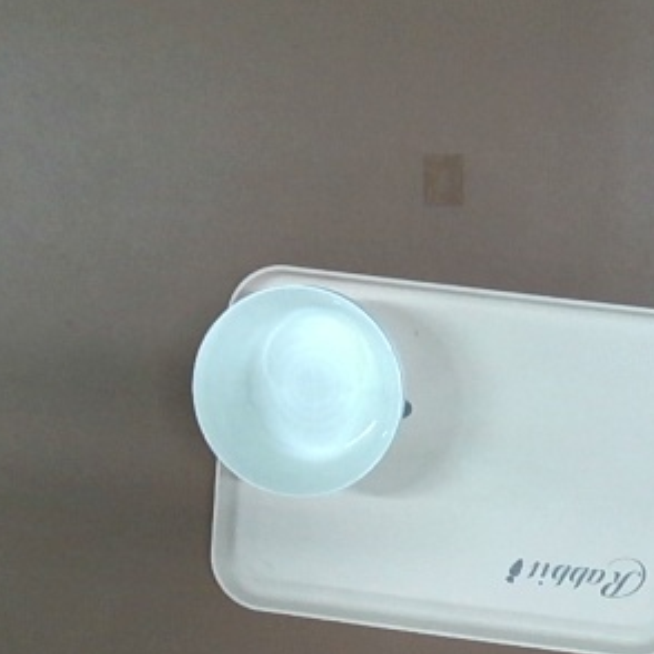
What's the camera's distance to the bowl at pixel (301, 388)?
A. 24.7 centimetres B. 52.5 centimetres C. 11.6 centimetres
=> B.
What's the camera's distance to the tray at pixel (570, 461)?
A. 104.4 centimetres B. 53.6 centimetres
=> B.
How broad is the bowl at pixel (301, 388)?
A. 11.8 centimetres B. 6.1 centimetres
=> A.
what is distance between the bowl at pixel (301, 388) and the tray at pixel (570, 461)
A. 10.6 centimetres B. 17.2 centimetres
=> B.
